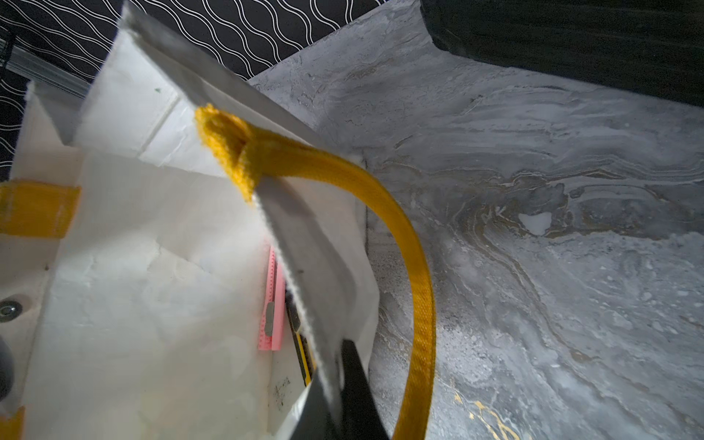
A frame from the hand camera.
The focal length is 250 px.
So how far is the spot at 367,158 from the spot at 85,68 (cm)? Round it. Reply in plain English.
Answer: Straight-line distance, the spot at 367,158 to the spot at 85,68: 72 centimeters.
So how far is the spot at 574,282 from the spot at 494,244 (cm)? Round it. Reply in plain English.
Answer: Straight-line distance, the spot at 574,282 to the spot at 494,244: 5 centimeters.
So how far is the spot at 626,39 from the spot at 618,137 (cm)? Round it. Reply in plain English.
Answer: Straight-line distance, the spot at 626,39 to the spot at 618,137: 7 centimeters.
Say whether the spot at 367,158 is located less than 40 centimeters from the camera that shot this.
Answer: yes
